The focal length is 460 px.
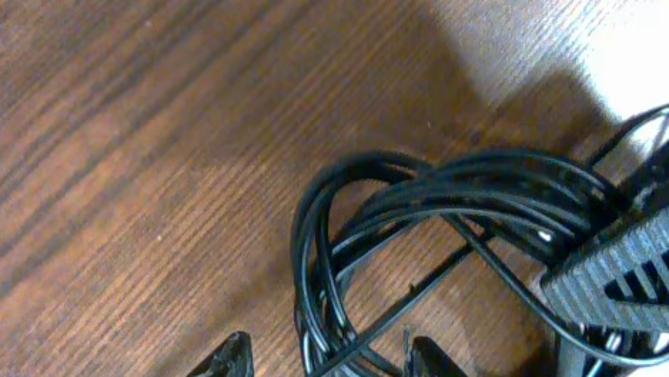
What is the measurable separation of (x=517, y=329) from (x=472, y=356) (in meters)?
0.018

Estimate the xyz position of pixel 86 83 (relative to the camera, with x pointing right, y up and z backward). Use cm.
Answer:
(-7.4, 3.1, -13.9)

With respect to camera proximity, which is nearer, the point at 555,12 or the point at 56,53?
the point at 56,53

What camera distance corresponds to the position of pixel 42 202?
13.6cm

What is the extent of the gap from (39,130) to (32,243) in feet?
0.109

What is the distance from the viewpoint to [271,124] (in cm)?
14.6

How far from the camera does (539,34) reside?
0.526ft

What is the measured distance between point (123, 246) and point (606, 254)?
0.133 meters

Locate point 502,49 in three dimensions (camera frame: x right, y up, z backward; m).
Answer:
(0.058, 0.048, -0.158)

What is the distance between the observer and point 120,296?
0.138 meters

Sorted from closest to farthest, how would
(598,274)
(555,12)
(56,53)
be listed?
(598,274) → (56,53) → (555,12)

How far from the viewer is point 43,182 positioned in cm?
13.6

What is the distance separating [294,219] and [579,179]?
8.2 cm

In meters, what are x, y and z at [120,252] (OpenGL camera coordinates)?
(-0.064, -0.019, -0.139)

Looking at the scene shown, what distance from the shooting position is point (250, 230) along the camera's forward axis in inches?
5.67

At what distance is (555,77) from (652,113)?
40mm

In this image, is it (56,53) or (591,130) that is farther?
(591,130)

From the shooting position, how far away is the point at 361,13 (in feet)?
0.497

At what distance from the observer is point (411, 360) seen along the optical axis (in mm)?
95

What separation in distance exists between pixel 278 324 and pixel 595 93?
13.5 cm

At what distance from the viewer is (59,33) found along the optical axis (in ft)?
0.454

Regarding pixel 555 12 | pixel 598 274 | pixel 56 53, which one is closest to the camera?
pixel 598 274
